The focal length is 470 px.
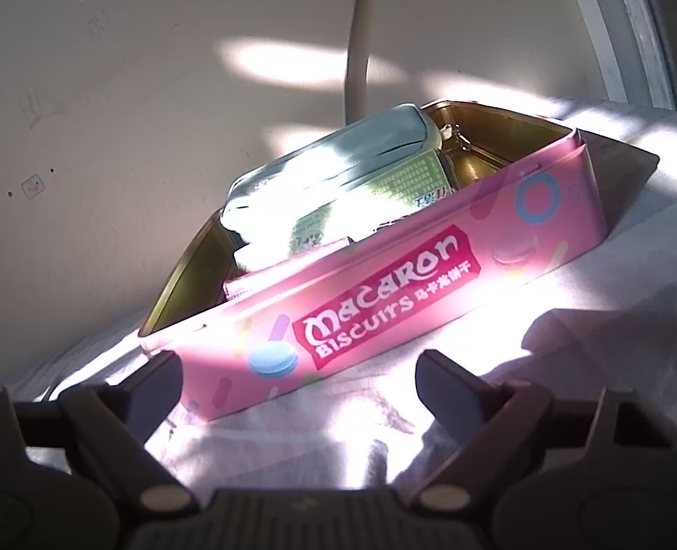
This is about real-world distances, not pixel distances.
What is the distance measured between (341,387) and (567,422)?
0.186 m

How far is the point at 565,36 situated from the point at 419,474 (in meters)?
0.576

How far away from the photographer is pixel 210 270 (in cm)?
44.5

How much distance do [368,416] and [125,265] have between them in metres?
0.452

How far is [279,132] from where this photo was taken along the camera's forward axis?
52.7 cm

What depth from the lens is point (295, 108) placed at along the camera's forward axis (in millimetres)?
518

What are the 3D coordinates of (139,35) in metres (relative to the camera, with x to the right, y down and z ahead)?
(-0.226, -0.273, 0.455)

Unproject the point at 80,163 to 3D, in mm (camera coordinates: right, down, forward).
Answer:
(-317, -134, 507)

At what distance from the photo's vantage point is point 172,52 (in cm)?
47.0

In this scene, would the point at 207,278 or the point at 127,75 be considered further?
the point at 127,75

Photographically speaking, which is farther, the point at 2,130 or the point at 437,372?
the point at 2,130

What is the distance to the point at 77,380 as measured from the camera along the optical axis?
459 mm

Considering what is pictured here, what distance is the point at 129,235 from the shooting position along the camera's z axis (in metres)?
0.555

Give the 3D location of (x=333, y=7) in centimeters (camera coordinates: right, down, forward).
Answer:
(-0.2, -30.1, 47.3)

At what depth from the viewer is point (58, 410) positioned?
0.081 m

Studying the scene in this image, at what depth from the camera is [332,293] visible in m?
0.255

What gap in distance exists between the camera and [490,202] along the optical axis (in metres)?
0.241

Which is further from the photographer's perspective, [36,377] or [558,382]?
[36,377]

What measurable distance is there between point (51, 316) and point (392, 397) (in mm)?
560

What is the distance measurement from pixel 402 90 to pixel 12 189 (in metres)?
0.517

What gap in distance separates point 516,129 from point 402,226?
17.7 centimetres

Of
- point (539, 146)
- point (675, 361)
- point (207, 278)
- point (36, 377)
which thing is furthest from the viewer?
point (36, 377)

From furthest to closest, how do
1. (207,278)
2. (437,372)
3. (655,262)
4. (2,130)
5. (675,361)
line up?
1. (2,130)
2. (207,278)
3. (655,262)
4. (675,361)
5. (437,372)
